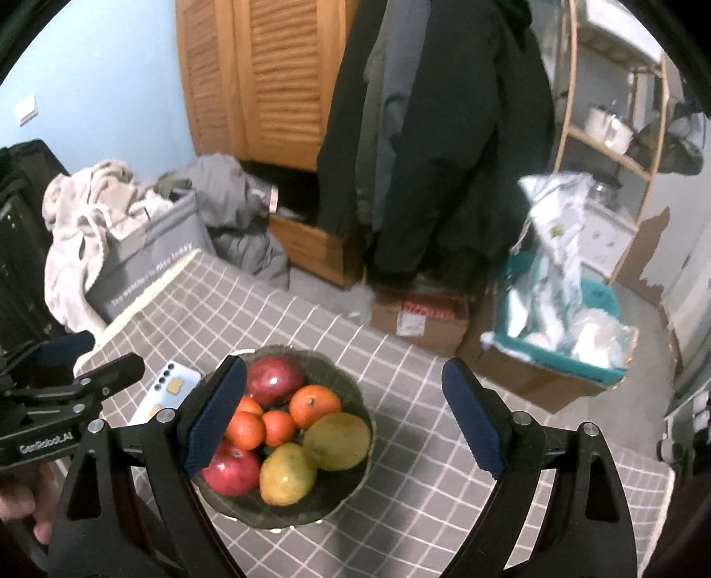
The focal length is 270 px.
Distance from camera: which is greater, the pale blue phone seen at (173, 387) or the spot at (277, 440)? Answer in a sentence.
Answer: The pale blue phone seen at (173, 387) is more distant.
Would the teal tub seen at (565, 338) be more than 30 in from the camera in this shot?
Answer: No
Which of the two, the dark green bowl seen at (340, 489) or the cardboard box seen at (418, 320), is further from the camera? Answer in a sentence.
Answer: The cardboard box is more distant.
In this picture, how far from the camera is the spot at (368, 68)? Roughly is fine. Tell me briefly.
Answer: Depth: 16 in.
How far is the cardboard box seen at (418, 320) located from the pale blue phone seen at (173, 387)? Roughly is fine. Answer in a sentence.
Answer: It's about 23 in.
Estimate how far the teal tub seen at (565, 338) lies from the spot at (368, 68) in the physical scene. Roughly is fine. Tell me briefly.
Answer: ~26 in
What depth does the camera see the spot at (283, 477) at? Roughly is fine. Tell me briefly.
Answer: Approximately 9 in.
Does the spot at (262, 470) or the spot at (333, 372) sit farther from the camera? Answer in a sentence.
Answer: The spot at (333, 372) sits farther back.
